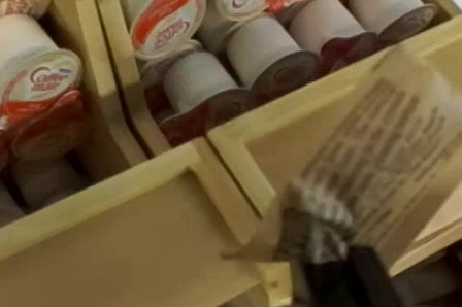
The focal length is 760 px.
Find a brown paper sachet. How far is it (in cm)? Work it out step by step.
Pixel: (390, 138)
Endpoints: (313, 262), (451, 85)
Size in the image = √((451 - 313)² + (262 - 85)²) = 224 px
Real size ≈ 4.5 cm
Distance = focal length × real size / size in the image = 760 × 4.5 / 224 = 15.3 cm
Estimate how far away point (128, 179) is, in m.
0.225
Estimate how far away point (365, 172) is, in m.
0.155
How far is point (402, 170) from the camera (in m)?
0.155
